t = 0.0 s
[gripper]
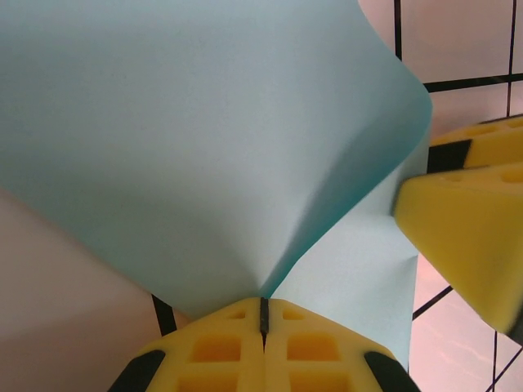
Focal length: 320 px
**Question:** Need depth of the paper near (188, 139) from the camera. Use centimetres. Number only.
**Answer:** 7.7

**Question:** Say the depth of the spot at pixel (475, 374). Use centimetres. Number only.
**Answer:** 20.1

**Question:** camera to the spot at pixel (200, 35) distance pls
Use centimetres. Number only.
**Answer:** 7.5

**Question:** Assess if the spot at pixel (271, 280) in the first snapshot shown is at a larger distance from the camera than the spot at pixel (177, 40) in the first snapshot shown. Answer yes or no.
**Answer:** Yes

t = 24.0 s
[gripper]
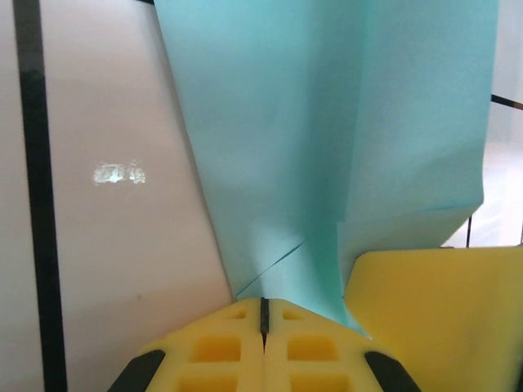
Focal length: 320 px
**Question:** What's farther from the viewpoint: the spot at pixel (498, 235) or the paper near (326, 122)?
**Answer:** spot at pixel (498, 235)

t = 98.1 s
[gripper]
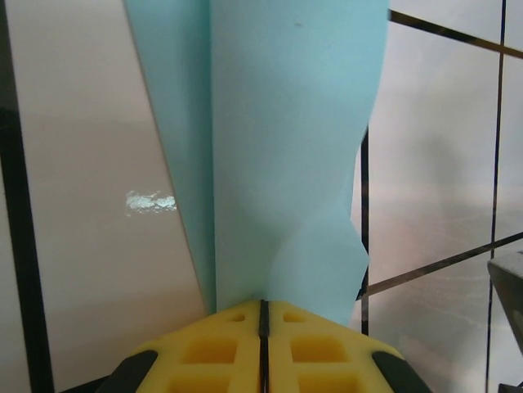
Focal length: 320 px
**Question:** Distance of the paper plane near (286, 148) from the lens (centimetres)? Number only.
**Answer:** 9.4

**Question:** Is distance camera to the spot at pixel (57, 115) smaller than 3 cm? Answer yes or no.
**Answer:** No

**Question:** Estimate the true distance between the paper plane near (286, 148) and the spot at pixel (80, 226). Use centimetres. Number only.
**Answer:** 5.6

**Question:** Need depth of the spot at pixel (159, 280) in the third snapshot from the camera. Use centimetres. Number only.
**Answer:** 8.0

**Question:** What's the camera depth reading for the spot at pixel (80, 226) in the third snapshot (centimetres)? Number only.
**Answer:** 7.0

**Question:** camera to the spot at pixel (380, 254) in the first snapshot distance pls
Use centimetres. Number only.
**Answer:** 12.5

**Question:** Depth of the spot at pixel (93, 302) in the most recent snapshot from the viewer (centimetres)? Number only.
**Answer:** 7.3

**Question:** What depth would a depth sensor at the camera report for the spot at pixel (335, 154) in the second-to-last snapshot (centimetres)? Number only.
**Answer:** 10.5

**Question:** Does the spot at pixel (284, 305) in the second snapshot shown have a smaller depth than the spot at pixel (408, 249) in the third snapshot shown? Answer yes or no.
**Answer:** Yes

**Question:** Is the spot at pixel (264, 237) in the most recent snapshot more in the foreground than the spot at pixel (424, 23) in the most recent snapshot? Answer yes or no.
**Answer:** Yes

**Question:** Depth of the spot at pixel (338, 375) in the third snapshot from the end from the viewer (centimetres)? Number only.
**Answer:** 5.8

